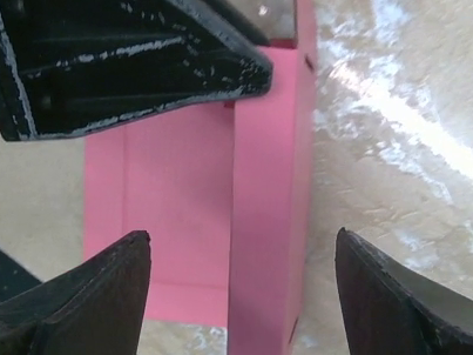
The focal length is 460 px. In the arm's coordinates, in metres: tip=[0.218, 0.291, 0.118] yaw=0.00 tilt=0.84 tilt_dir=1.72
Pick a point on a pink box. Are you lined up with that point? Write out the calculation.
Pink box: at (210, 176)
Spot straight below the gripper: (249, 230)
Gap right in the image ≈ -0.036 m
Gap up in the image ≈ 0.016 m
Image right, in the arm's axes = (cos(yaw), sin(yaw)) = (cos(0.00), sin(0.00)) = (1.000, 0.000)
Image up, in the arm's axes = (-sin(yaw), cos(yaw)) = (0.000, 1.000)
Move = gap right × image right + gap up × image up = -0.036 × (1.000, 0.000) + 0.016 × (0.000, 1.000) = (-0.036, 0.016) m
New position = tip + move = (0.218, 0.291) + (-0.036, 0.016) = (0.182, 0.307) m
Length of the move = √((-0.036)² + 0.016²) = 0.039 m
Lined up (within 0.02 m)? 0.039 ≥ 0.02, so no
